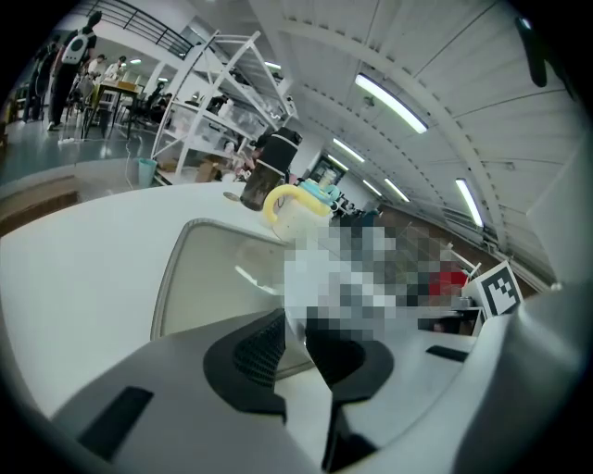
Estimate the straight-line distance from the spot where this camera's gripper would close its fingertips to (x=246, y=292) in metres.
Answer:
0.102

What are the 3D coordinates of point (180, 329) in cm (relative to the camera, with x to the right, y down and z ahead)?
(-10.8, 8.5, 9.7)

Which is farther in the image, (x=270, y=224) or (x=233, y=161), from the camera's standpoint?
(x=233, y=161)

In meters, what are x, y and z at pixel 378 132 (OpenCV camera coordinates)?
(1.939, -2.475, 2.489)

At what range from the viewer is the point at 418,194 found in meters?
3.458

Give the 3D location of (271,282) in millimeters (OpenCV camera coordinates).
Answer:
(-37, 71, 220)

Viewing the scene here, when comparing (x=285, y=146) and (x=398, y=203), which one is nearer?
(x=285, y=146)

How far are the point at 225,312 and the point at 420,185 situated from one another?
4.848 meters

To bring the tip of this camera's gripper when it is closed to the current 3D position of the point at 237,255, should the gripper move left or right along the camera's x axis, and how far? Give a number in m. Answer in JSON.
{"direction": "left", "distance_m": 0.102}

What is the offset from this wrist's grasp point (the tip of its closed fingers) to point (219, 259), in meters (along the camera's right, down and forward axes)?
(-0.120, -0.023, 0.082)

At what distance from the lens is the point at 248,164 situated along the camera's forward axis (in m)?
1.538

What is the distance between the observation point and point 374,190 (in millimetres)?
4751

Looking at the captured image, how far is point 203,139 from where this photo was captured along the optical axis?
1180 mm

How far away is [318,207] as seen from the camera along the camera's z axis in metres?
0.326

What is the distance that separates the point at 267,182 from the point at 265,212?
0.102m

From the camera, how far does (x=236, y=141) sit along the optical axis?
1.849 m

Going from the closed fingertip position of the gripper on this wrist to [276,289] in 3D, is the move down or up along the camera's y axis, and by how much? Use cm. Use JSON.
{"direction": "down", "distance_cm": 2.6}

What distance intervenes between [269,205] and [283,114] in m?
2.804

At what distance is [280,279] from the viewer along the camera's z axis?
0.239 metres

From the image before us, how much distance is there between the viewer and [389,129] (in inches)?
83.65

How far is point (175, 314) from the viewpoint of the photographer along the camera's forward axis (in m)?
0.104

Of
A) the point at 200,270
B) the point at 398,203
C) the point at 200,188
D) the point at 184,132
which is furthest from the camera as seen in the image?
the point at 398,203

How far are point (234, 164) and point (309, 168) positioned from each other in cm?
371.1

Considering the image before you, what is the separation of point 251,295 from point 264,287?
2.9cm

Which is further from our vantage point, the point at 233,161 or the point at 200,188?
the point at 233,161

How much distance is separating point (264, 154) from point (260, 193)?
0.108m

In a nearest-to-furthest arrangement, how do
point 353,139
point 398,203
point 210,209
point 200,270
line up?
point 200,270, point 210,209, point 353,139, point 398,203
